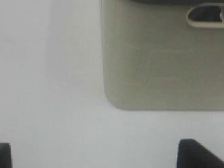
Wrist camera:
- nearer the camera, the surface at 214,19 or the surface at 200,121: The surface at 200,121
- closest to lens, the surface at 162,42 or the surface at 31,94: The surface at 162,42
- the surface at 35,105 depth estimate: 44.8 centimeters
- distance camera to the surface at 183,69: 37.8 centimeters
- lens-to-surface at 89,14 distance: 56.9 centimeters
- range the surface at 162,42 to the surface at 214,19: 23.0 centimeters
